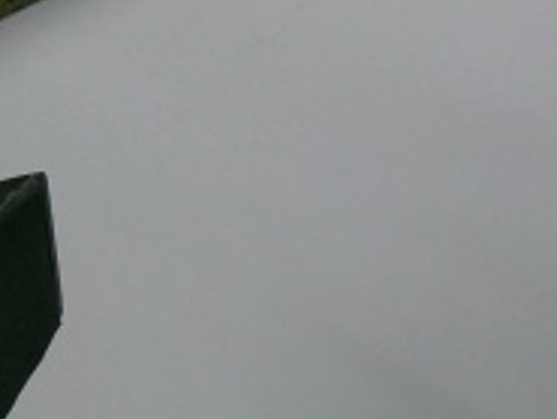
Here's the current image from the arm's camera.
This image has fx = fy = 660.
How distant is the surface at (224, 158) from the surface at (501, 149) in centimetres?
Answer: 13
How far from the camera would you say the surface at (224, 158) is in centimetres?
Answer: 33
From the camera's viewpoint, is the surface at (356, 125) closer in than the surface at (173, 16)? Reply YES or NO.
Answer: YES
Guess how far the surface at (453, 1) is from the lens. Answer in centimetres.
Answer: 41
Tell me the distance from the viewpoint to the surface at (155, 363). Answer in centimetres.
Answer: 25
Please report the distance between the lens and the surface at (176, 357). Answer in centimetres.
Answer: 25
